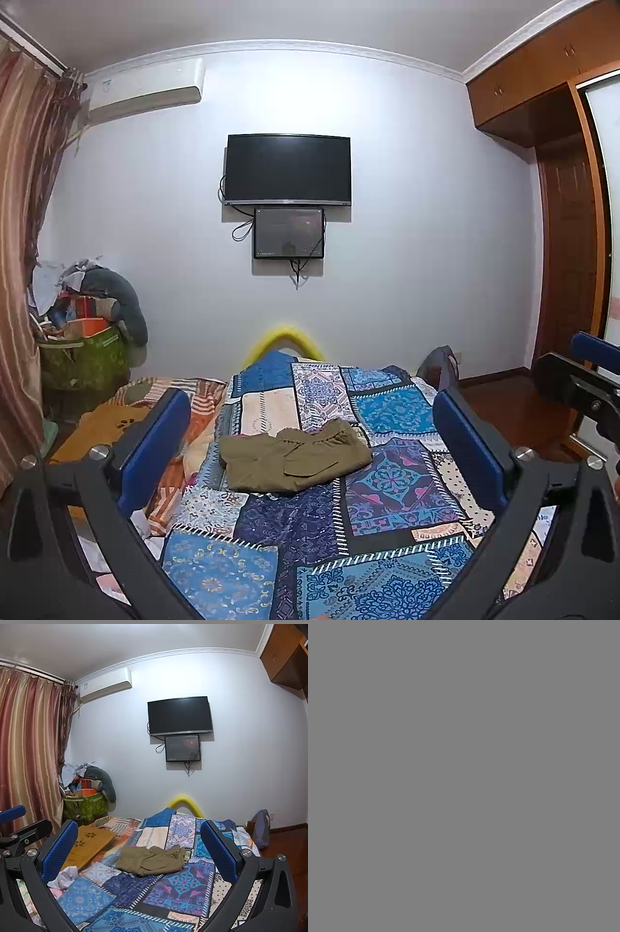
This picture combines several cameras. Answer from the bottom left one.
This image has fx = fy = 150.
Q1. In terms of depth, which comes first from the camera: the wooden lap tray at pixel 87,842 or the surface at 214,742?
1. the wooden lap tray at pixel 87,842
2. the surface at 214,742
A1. 1. the wooden lap tray at pixel 87,842

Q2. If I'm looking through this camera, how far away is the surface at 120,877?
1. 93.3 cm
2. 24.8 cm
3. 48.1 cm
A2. 3. 48.1 cm

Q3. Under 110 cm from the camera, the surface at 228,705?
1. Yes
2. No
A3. 2. No

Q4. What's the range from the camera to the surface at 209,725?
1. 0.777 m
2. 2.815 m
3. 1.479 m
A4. 3. 1.479 m

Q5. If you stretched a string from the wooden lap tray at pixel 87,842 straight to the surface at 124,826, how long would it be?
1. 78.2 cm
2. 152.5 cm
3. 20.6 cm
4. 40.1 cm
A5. 4. 40.1 cm

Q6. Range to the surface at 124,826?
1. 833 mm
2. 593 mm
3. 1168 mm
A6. 3. 1168 mm

